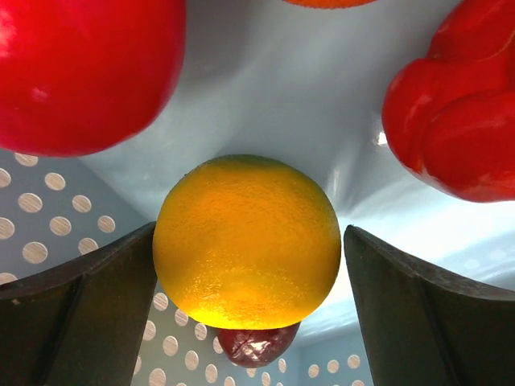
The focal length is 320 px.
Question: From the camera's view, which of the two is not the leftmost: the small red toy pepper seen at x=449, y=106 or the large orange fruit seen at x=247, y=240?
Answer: the small red toy pepper

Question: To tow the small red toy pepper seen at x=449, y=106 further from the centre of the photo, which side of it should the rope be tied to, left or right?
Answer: right

